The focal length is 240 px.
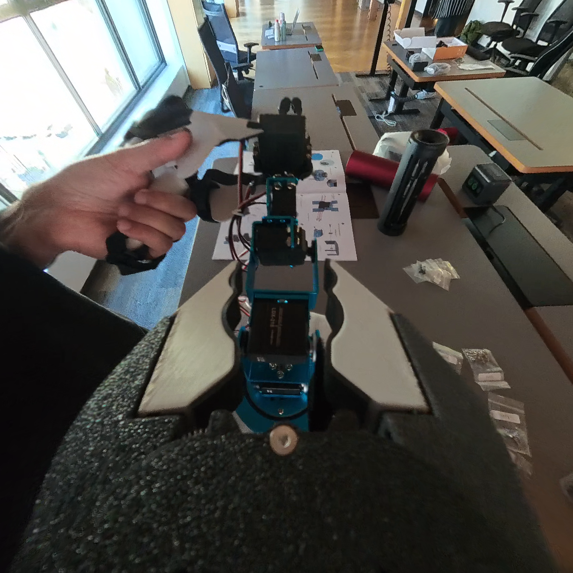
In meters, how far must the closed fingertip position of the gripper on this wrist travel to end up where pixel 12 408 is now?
0.236

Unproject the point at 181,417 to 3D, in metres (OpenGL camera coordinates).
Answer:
(-0.026, -0.033, -0.060)

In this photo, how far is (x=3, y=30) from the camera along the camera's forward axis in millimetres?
1556

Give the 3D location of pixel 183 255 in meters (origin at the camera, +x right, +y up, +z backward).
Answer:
(-0.822, 0.249, -1.921)

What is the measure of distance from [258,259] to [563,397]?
1.460 feet

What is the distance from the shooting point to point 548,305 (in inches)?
15.70

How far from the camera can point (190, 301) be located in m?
0.099

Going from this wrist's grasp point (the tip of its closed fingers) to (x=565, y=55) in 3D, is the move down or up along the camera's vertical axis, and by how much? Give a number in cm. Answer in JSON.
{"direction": "up", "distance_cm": 328.3}

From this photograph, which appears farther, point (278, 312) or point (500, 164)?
point (500, 164)

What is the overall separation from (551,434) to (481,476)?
0.407 metres

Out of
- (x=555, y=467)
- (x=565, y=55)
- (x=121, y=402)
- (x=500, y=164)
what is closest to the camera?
(x=121, y=402)

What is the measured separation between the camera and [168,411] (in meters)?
0.061

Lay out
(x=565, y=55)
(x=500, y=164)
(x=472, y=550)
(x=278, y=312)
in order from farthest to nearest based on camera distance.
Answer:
1. (x=565, y=55)
2. (x=500, y=164)
3. (x=278, y=312)
4. (x=472, y=550)

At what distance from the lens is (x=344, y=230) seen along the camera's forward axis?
1.678 ft

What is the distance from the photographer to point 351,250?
0.481m

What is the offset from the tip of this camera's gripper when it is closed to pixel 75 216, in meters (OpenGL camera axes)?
(-0.181, 0.046, -0.055)

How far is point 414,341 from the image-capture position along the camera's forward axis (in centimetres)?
8.0

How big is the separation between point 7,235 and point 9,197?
2.026 meters

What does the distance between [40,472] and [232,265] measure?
0.792ft

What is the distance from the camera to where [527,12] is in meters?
3.558

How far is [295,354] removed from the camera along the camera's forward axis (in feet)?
0.519

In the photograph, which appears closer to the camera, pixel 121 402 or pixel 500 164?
pixel 121 402

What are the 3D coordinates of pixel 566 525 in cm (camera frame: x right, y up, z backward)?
(29.4, -25.1, -25.3)

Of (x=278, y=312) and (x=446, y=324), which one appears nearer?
(x=278, y=312)

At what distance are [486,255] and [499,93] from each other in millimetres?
2082

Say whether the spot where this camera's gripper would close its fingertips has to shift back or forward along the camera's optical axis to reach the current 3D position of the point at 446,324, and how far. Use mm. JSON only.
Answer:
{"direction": "forward", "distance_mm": 232}

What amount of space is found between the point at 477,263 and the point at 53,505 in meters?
0.579
